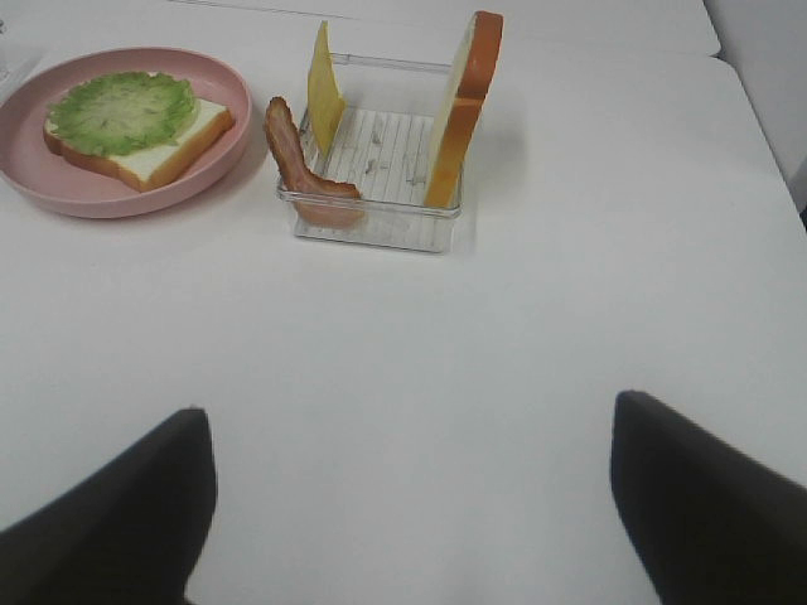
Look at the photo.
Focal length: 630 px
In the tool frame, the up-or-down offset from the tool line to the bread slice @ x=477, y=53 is 63 millimeters up.
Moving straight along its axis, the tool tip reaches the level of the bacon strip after 346 millimeters.
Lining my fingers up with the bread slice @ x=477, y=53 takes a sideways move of 56 millimeters to the right.
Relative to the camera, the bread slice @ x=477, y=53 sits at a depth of 417 millimeters.
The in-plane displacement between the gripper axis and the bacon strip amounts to 78 millimeters to the left and 16 millimeters up.
